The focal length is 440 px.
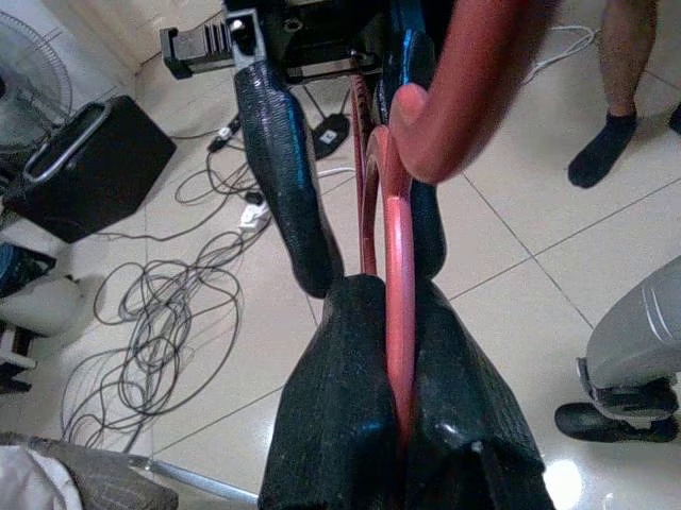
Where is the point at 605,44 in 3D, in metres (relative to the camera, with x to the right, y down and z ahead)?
(0.569, -0.459, 0.935)

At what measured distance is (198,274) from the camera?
129.7 cm

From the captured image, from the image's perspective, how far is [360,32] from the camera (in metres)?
0.134

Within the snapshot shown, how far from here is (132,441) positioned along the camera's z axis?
109.3 cm

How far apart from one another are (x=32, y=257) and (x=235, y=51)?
151.1 centimetres

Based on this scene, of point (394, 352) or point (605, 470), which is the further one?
point (605, 470)

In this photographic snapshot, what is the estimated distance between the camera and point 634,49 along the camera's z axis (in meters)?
0.912

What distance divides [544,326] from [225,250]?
0.893 metres

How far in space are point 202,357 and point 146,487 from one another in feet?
1.759

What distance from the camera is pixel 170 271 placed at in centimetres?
135.4

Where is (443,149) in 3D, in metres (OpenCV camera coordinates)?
(0.014, -0.015, 0.060)

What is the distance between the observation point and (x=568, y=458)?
74.3cm

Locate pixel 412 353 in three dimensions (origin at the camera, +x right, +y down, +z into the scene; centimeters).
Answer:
(1.0, 1.5, 6.4)

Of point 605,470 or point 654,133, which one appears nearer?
point 605,470

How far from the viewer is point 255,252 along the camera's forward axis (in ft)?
4.129

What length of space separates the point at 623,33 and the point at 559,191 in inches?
13.68

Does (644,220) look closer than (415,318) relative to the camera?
No

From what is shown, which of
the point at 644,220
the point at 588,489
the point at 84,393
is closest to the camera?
the point at 588,489

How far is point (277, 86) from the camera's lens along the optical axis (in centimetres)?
11.5

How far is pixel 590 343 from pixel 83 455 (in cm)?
78.8

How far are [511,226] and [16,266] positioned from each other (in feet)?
4.525

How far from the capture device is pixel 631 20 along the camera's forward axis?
0.883 meters

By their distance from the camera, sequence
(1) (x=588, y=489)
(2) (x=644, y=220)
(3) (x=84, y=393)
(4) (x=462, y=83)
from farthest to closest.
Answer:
(3) (x=84, y=393)
(2) (x=644, y=220)
(1) (x=588, y=489)
(4) (x=462, y=83)
